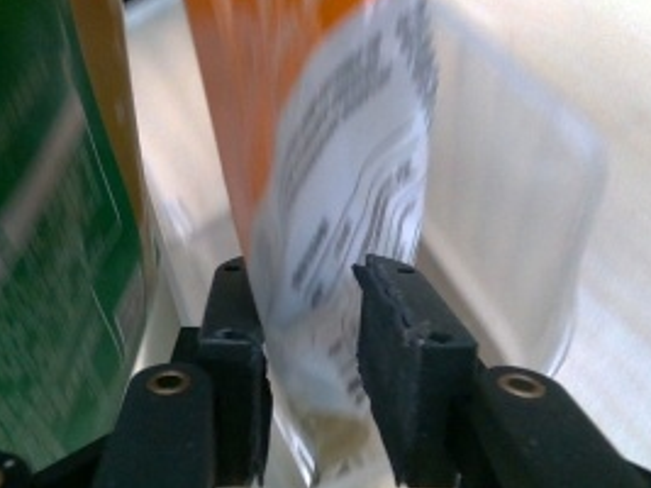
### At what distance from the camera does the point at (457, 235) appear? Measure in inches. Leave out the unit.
7.8

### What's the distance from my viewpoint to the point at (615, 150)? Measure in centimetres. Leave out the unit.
20.8

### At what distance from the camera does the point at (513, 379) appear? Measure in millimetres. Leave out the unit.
73

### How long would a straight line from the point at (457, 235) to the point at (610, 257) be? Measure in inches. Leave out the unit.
1.9

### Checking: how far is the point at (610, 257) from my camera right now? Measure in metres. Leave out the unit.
0.186

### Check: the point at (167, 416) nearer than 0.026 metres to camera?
No.

